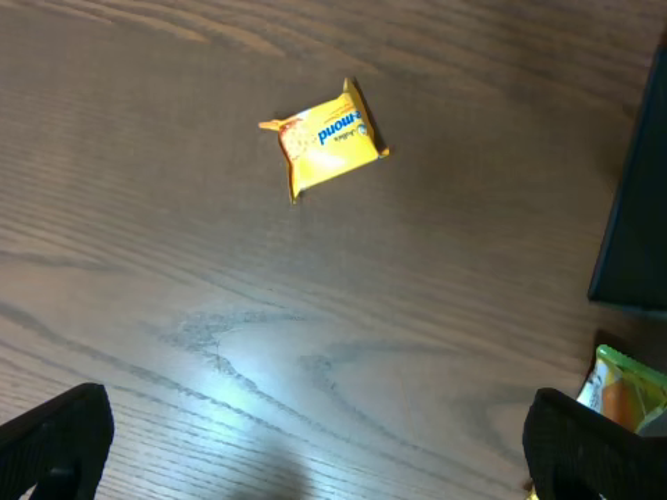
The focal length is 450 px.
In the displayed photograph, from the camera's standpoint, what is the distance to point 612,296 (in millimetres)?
290

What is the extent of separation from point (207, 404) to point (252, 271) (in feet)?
0.336

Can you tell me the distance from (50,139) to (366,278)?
0.265 meters

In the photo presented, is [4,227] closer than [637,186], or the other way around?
[637,186]

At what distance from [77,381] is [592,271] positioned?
0.380 metres

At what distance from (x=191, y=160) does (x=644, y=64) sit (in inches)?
12.89

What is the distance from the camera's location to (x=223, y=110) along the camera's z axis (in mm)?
333

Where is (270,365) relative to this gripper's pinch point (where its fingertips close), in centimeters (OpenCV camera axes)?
(-4.1, 5.0, 22.8)

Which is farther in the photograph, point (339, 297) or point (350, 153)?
point (339, 297)

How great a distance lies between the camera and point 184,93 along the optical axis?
33.4 cm

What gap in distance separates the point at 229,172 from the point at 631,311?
29.6cm

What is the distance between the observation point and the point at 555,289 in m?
0.316

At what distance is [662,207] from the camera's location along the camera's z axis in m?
0.266

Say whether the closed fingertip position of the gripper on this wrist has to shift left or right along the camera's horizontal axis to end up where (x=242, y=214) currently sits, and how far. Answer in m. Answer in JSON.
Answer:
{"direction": "left", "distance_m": 0.062}

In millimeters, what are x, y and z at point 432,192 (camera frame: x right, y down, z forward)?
(70, -41, 323)

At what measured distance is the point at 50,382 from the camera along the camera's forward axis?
1.085 feet

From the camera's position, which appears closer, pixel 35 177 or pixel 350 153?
pixel 350 153

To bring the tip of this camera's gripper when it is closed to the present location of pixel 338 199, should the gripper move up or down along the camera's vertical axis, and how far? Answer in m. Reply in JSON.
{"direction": "up", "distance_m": 0.070}

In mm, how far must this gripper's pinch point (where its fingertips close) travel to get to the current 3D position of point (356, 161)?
229

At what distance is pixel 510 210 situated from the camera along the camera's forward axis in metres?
0.319

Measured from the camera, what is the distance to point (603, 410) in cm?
28.7

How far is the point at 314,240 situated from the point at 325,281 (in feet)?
0.098

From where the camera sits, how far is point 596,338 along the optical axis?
31.3cm

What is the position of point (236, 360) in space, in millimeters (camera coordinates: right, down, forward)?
(-70, 80, 325)

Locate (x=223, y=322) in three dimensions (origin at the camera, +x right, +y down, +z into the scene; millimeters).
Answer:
(-81, 53, 326)
